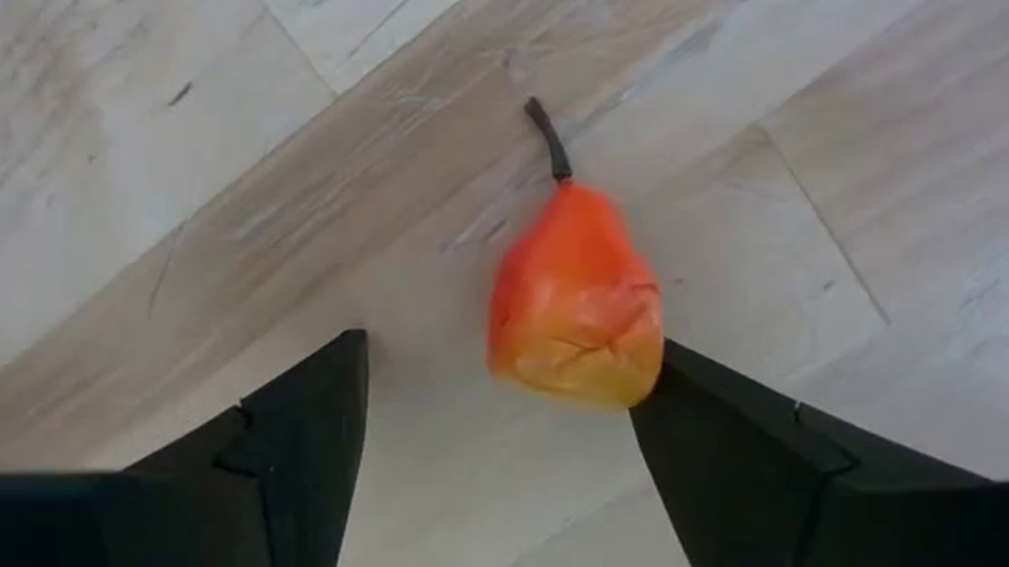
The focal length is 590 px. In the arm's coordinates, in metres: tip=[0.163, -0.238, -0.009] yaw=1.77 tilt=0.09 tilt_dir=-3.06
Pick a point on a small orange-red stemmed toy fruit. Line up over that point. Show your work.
Small orange-red stemmed toy fruit: pixel (573, 334)
Going straight down, the gripper lands at: (493, 349)
Gap right in the picture ≈ 0.010 m
Gap up in the picture ≈ 0.011 m
Picture right, in the arm's axes = (cos(yaw), sin(yaw)) = (cos(1.77), sin(1.77)) = (-0.198, 0.980)
Picture up, in the arm's axes = (-sin(yaw), cos(yaw)) = (-0.980, -0.198)
Move = gap right × picture right + gap up × picture up = 0.010 × (-0.198, 0.980) + 0.011 × (-0.980, -0.198) = (-0.013, 0.008) m
Target = tip + move = (0.163, -0.238) + (-0.013, 0.008) = (0.150, -0.230) m
Length of the move = √((-0.013)² + 0.008²) = 0.015 m
Lined up before the move (within 0.02 m)? 0.015 < 0.02, so yes
